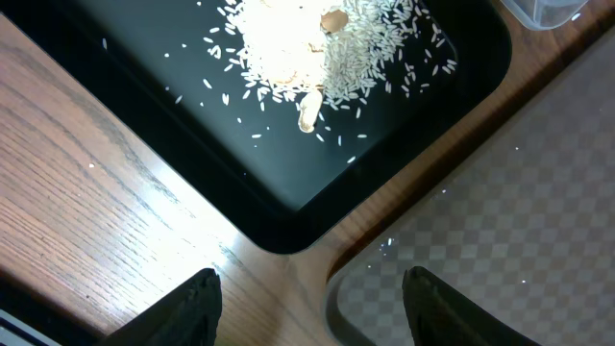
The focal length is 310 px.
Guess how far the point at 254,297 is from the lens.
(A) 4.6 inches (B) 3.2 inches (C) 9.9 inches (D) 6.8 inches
(C) 9.9 inches
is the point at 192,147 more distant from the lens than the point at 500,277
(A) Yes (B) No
(B) No
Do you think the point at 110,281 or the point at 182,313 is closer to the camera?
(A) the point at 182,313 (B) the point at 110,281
(A) the point at 182,313
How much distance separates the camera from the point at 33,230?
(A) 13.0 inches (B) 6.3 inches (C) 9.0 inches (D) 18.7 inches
(C) 9.0 inches
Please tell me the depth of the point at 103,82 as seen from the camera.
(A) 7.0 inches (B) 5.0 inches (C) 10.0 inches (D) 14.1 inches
(A) 7.0 inches
